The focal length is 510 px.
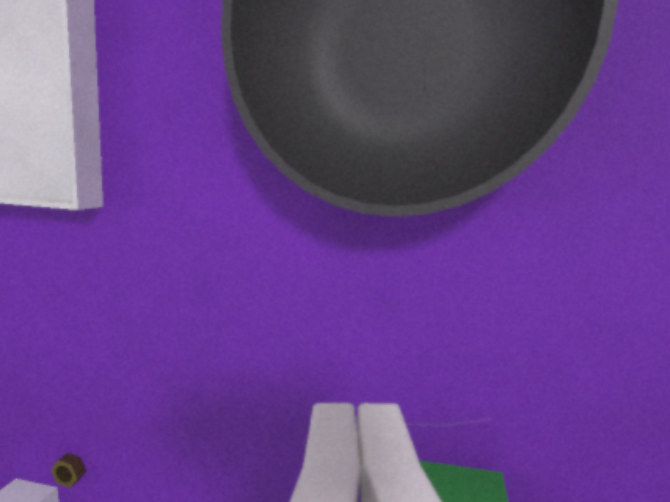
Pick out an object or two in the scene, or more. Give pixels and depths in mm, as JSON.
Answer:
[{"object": "bowl", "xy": [415, 44], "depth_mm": 167}, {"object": "nut", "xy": [65, 474], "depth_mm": 227}]

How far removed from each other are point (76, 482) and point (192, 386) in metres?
0.082

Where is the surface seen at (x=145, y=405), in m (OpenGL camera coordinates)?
(-0.084, -0.068, -0.215)

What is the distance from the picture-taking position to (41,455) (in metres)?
0.232

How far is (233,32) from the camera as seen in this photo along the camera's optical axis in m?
0.151

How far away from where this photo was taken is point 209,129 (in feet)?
0.620

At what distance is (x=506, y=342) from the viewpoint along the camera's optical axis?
7.06 inches

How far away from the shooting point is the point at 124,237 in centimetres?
20.3

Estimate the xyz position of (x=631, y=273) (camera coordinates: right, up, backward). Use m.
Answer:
(0.094, -0.008, -0.168)

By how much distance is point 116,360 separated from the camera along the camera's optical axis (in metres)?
0.214

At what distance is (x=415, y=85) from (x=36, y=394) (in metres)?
0.213

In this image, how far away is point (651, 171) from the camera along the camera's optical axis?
16.3 centimetres

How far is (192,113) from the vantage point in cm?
18.9
